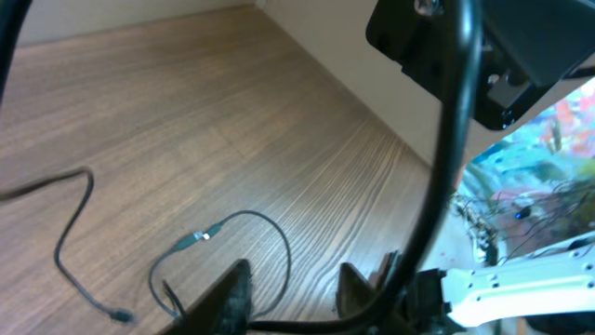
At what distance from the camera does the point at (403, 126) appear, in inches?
35.5 inches

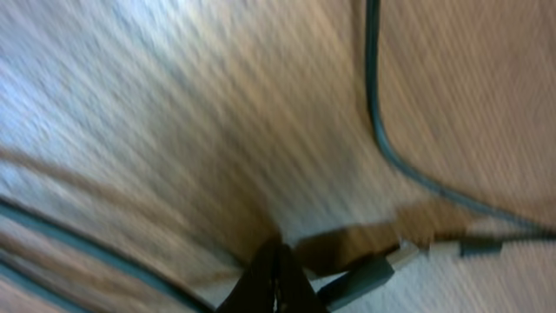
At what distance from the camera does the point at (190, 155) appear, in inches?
3.3 inches

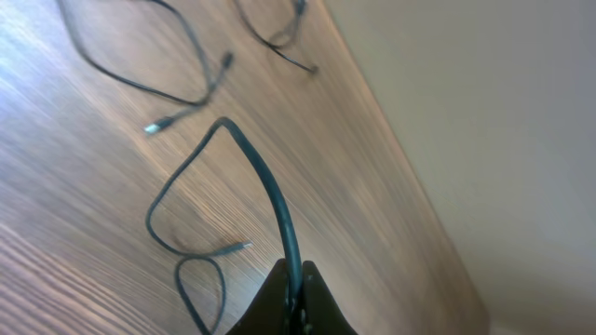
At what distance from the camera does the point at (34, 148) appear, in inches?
10.8 inches

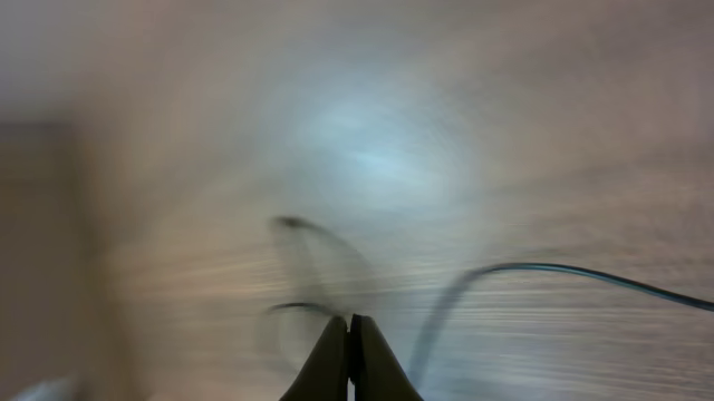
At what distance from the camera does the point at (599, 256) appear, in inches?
7.3 inches

